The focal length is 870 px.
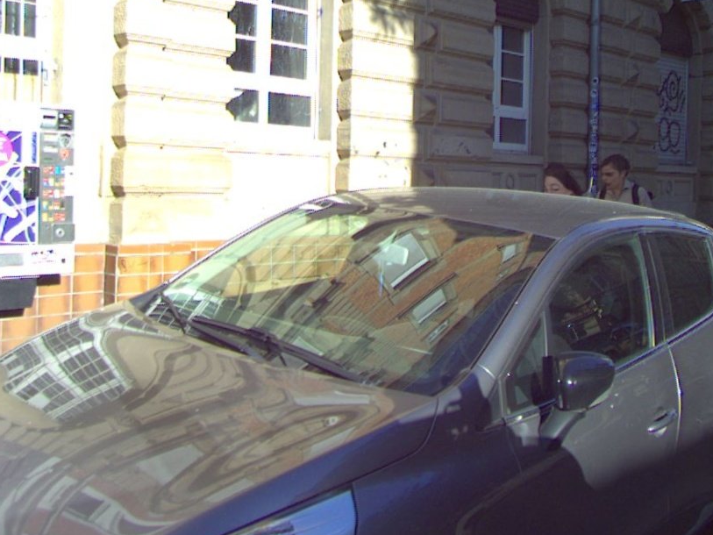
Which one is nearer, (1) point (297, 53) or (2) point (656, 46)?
(1) point (297, 53)

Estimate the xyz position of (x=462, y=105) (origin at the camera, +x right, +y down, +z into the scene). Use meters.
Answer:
(1.03, -1.55, 8.70)

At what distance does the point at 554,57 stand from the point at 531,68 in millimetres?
292

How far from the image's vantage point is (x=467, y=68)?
8734 mm

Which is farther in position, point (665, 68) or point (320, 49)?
point (665, 68)

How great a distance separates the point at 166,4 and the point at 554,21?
555 centimetres

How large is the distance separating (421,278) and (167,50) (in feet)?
10.5

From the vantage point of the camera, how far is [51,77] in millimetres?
5721

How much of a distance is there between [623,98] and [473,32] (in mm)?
2914

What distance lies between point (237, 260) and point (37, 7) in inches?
129

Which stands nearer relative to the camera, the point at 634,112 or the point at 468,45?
the point at 468,45

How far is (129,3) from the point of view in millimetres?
5702

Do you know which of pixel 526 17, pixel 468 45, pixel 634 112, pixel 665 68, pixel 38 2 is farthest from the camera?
pixel 665 68

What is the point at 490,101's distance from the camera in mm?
9040

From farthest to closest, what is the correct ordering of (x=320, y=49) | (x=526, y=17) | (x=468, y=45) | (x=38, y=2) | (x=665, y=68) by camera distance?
(x=665, y=68) → (x=526, y=17) → (x=468, y=45) → (x=320, y=49) → (x=38, y=2)

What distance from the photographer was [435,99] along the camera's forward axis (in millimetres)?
8282

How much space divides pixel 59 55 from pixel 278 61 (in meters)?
2.29

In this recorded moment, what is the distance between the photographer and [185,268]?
3.25 m

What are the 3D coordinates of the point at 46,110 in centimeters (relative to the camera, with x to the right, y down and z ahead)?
(-189, -92, 509)

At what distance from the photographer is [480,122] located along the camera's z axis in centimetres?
904

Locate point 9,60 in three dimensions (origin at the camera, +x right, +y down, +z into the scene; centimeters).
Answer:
(-233, -132, 553)

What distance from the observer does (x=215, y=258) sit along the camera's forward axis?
322cm

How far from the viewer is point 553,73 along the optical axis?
401 inches
